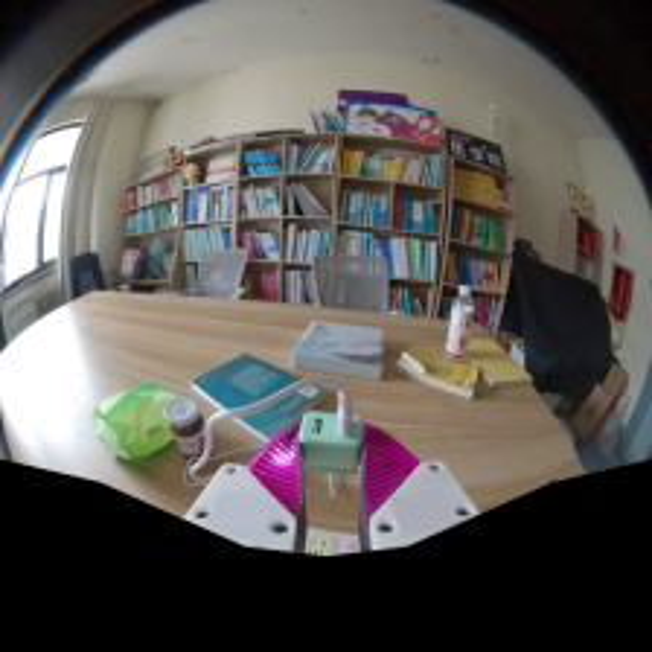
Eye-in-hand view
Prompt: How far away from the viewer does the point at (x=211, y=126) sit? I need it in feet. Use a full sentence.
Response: The camera sees the point at (x=211, y=126) at a depth of 5.6 feet.

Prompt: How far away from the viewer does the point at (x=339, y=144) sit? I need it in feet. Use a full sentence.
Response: The camera sees the point at (x=339, y=144) at a depth of 5.1 feet.

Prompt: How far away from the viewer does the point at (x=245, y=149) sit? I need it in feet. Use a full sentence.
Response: The camera sees the point at (x=245, y=149) at a depth of 5.7 feet.

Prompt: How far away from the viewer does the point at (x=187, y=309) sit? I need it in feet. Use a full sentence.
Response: The camera sees the point at (x=187, y=309) at a depth of 3.1 feet.

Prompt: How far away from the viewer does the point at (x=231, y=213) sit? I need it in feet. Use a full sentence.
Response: The camera sees the point at (x=231, y=213) at a depth of 6.2 feet.

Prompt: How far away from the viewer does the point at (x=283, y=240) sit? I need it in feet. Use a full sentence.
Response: The camera sees the point at (x=283, y=240) at a depth of 6.3 feet.

